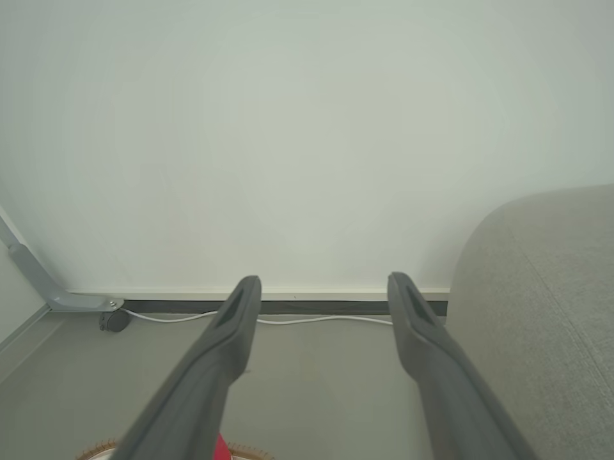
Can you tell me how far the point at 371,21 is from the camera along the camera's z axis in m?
0.432

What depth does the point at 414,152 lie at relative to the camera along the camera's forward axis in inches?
20.06

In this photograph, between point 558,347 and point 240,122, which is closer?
point 558,347

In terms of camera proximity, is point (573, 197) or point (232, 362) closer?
point (232, 362)

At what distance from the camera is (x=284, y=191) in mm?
590

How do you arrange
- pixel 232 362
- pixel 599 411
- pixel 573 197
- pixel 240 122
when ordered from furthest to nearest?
1. pixel 240 122
2. pixel 573 197
3. pixel 599 411
4. pixel 232 362

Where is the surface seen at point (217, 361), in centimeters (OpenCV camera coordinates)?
(-2.2, 3.2, 7.4)

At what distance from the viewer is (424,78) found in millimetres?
454

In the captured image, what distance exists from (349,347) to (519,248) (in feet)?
1.375

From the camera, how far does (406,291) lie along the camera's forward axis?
3.74 inches

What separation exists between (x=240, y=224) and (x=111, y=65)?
0.330 m

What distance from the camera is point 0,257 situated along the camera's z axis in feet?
2.366

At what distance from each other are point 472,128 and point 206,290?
64.4 cm

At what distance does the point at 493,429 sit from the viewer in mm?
54

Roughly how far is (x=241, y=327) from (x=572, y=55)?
1.794ft

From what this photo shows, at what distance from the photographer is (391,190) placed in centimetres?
55.1

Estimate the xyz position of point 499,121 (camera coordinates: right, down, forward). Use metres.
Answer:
(0.282, -0.159, 0.462)

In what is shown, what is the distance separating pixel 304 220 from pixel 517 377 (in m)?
0.440

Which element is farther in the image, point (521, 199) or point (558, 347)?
point (521, 199)

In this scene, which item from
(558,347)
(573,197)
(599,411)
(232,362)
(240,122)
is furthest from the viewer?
(240,122)

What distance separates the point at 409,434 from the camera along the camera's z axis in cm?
46.1

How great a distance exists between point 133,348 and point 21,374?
27.0 centimetres

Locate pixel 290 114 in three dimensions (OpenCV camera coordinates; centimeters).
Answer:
(-2.6, -18.2, 51.6)
